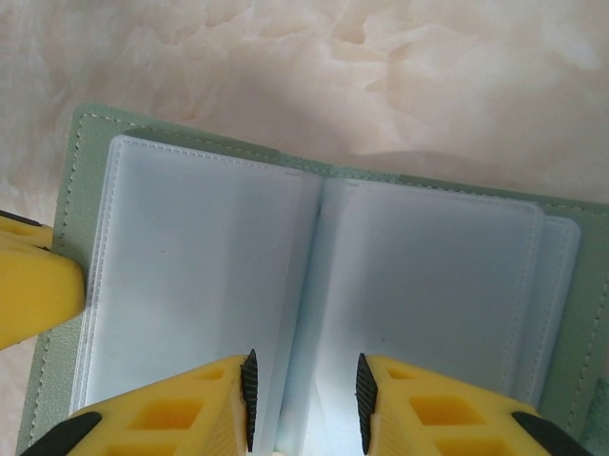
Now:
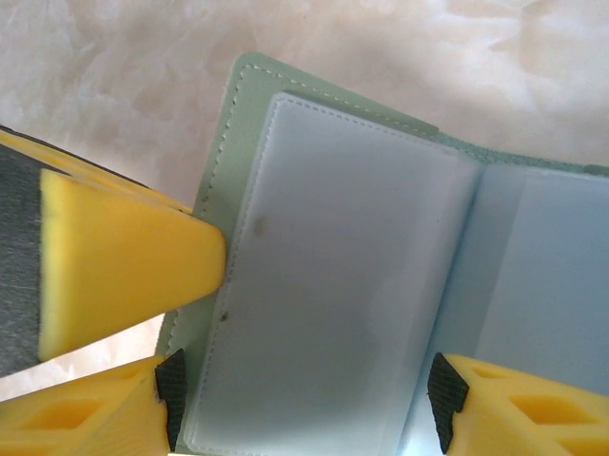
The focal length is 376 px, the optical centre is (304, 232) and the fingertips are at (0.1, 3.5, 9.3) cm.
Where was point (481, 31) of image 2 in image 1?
[359, 74]
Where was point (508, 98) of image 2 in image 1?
[380, 132]
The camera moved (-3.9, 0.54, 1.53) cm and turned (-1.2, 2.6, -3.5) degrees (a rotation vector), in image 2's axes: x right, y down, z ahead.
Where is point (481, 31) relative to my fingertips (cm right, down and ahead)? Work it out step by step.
In image 1: (359, 74)
Lens distortion: small
Without the rotation = (359, 74) rotated by (1.2, -2.6, 3.5) degrees = (352, 69)
Parallax in x = 352 − 481 = -129 px
Pixels from centre = 352 − 304 = 48 px
Depth = (focal length × move right − pixels from centre × move ahead) / parallax = (376 × (-3.9) − 48 × 1.53) / (-129) = (-1466.4 − 73.44) / (-129) = -1539.84 / (-129) = 11.9 cm
Right of the camera = (x − centre x) × depth / focal length = (481 − 304) × 11.9 / 376 = 5.6 cm
Down from the camera = (y − centre y) × depth / focal length = (31 − 232) × 11.9 / 376 = -6.4 cm
From the fingertips = (right, down, depth) − fingertips = (5.6, -6.4, 11.9) − (0.1, 3.5, 9.3) = (5.5, -9.9, 2.6) cm
Is that point where the fingertips would close? no
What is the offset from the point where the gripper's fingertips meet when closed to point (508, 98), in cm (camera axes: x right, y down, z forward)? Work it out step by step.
In image 1: (380, 132)
Lens distortion: small
Without the rotation = (380, 132) rotated by (1.2, -2.6, 3.5) degrees = (369, 129)
Parallax in x = 369 − 508 = -139 px
Pixels from centre = 369 − 304 = 65 px
Depth = (focal length × move right − pixels from centre × move ahead) / parallax = (376 × (-3.9) − 65 × 1.53) / (-139) = (-1466.4 − 99.45) / (-139) = -1565.85 / (-139) = 11.3 cm
Right of the camera = (x − centre x) × depth / focal length = (508 − 304) × 11.3 / 376 = 6.1 cm
Down from the camera = (y − centre y) × depth / focal length = (98 − 232) × 11.3 / 376 = -4.0 cm
From the fingertips = (right, down, depth) − fingertips = (6.1, -4.0, 11.3) − (0.1, 3.5, 9.3) = (6.0, -7.5, 2.0) cm
Is that point where the fingertips would close? no
